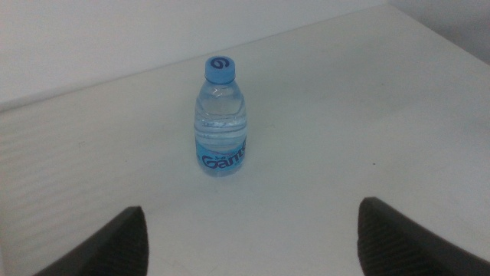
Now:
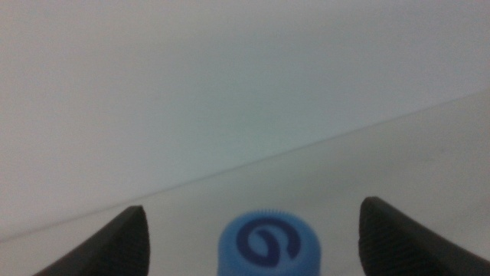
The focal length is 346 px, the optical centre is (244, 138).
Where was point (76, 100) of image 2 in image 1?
[110, 10]
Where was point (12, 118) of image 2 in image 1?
[74, 21]
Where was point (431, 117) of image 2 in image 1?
[349, 22]
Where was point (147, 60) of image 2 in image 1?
out of view
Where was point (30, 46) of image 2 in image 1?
out of view
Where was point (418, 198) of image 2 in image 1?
[323, 76]
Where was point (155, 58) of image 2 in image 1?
out of view
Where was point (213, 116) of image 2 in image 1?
[194, 20]
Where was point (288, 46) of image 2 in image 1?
out of view
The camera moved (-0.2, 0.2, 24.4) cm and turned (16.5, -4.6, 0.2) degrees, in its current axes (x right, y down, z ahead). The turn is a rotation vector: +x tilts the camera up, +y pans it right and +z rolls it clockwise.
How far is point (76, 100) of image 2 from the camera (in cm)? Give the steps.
Match in image 1: (110, 10)
Lens distortion: small
Without the rotation = (110, 10) rotated by (-16.5, 4.6, -0.2) degrees = (148, 117)
Shift in x = 148 - 76 = 72 px
Pixels from centre = 148 - 244 = -96 px
Depth = (focal length * move right - pixels from centre * move ahead) / shift = (346 * (-0.2) - (-96) * 24.4) / 72 = (-69.2 - (-2342.4)) / 72 = 2273.2 / 72 = 31.6 cm
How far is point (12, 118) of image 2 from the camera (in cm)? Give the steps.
Match in image 1: (74, 21)
Lens distortion: small
Without the rotation = (74, 21) rotated by (-16.5, 4.6, -0.2) degrees = (115, 127)
Shift in x = 115 - 12 = 103 px
Pixels from centre = 115 - 244 = -129 px
Depth = (focal length * move right - pixels from centre * move ahead) / shift = (346 * (-0.2) - (-129) * 24.4) / 103 = (-69.2 - (-3147.6)) / 103 = 3078.4 / 103 = 29.9 cm
